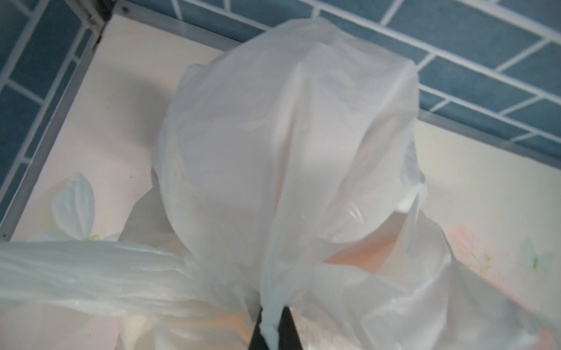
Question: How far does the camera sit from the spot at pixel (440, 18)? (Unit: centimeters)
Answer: Approximately 16.0 cm.

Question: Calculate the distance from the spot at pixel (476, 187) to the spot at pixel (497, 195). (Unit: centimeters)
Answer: Approximately 2.7 cm.

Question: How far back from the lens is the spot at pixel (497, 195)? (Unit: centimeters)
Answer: Approximately 23.2 cm.

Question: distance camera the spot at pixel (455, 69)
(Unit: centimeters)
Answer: Approximately 19.5 cm.

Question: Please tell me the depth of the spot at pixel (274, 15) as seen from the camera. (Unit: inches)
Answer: Approximately 7.8 in.

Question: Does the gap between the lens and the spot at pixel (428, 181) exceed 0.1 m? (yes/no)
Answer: Yes.

